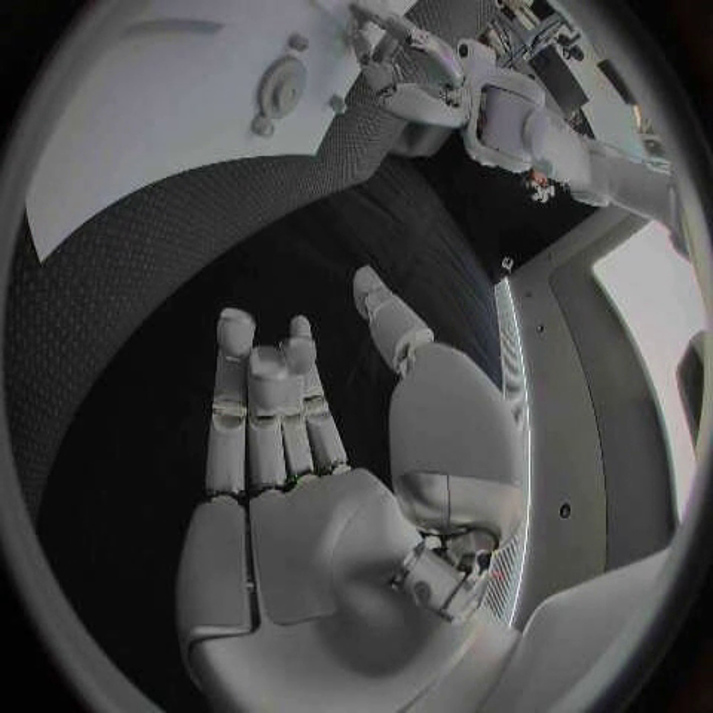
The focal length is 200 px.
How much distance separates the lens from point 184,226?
166mm

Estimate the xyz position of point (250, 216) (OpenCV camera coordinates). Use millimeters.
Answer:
(-166, -184, 277)

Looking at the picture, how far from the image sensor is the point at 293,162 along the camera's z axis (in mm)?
265

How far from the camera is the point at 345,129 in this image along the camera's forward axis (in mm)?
300

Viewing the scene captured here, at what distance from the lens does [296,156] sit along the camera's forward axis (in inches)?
10.17

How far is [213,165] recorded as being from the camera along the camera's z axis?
0.145m

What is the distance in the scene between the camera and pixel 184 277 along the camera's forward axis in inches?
8.61

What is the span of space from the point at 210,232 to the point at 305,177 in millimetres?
214

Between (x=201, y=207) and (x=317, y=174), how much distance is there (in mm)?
273

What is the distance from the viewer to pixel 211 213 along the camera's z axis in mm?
194

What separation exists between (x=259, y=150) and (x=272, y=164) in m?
0.046

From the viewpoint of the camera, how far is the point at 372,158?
539mm

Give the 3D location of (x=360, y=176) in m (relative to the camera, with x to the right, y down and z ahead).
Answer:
(0.032, -0.496, 0.589)

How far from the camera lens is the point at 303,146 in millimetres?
247

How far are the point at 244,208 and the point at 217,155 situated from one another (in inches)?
4.48

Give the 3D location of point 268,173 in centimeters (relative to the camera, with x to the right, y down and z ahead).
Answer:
(-12.2, -21.6, 23.5)
